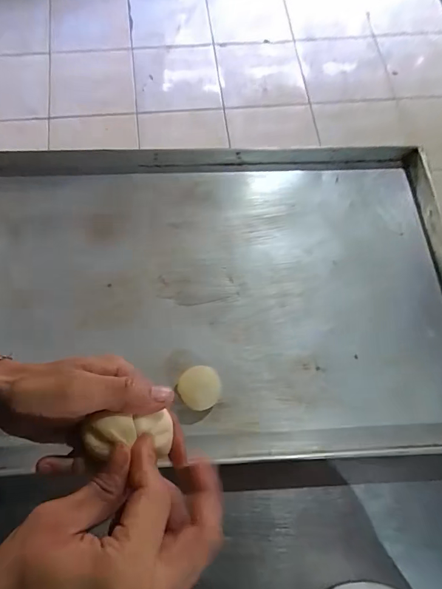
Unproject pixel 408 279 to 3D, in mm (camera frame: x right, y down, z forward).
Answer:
(263, -15, 623)

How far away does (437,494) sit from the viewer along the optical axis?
51.1 centimetres

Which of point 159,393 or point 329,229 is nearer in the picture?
point 159,393

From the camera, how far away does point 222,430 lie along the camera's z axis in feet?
1.532

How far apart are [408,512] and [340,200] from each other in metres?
0.441

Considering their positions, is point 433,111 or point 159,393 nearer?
point 159,393

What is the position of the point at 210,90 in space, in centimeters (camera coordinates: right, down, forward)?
(-8.2, -92.7, 185.9)

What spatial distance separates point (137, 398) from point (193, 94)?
6.280 feet

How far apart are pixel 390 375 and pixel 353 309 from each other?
0.100m

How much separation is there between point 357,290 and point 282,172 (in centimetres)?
21.7

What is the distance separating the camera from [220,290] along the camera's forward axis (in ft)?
1.806

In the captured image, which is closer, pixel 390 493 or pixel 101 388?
pixel 101 388

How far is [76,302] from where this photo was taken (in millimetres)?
492

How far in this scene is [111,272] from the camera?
20.28 inches

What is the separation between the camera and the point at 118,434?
0.685 feet

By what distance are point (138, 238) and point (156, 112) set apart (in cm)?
148.2

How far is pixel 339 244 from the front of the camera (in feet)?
2.019

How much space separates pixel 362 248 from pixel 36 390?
1.750 feet

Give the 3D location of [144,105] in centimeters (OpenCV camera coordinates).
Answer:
(-38.1, -86.2, 179.0)

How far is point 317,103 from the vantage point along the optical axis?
2037mm

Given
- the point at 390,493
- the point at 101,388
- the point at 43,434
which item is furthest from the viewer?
the point at 390,493

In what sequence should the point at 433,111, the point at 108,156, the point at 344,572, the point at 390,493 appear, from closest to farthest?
the point at 344,572 → the point at 390,493 → the point at 108,156 → the point at 433,111

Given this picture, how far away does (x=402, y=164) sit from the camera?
2.227ft
